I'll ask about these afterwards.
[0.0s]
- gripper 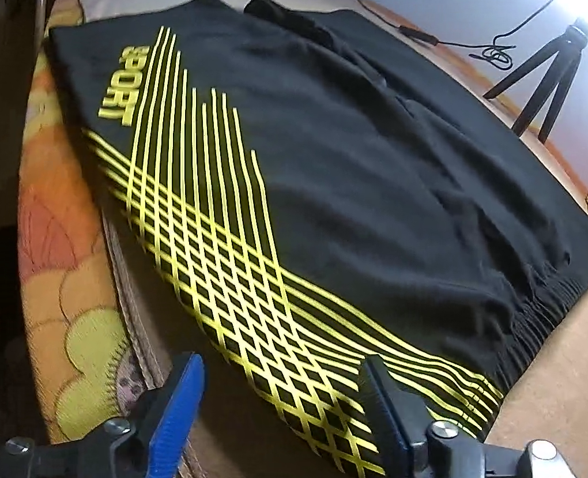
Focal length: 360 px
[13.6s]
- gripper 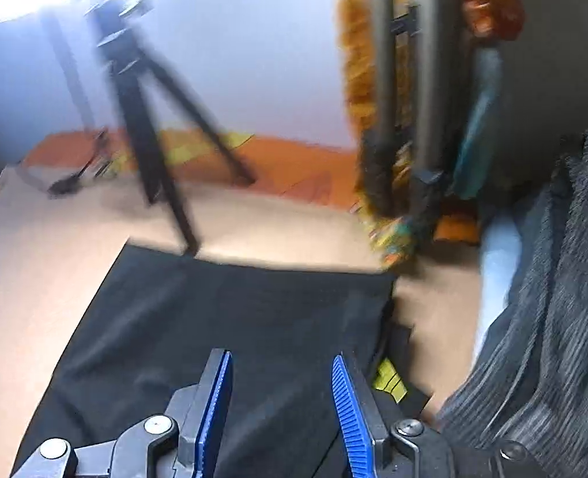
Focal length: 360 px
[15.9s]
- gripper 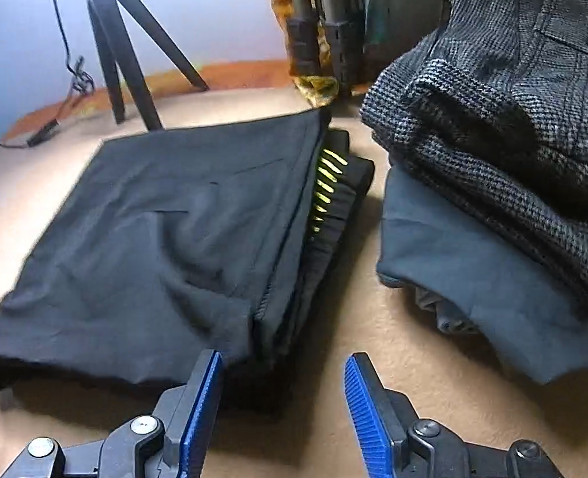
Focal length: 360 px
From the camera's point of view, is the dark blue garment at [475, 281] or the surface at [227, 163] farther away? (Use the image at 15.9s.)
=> the surface at [227, 163]
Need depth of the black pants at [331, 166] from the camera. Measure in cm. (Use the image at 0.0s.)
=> around 22.0 centimetres
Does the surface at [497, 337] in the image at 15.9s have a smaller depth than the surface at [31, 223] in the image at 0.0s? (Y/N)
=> Y
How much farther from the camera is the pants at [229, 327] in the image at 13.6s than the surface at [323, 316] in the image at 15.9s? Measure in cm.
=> 5.1 centimetres
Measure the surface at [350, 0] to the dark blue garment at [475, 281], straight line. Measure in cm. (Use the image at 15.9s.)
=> around 22.7 centimetres
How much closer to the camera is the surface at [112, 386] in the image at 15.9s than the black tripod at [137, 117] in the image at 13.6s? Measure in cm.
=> 6.3 centimetres
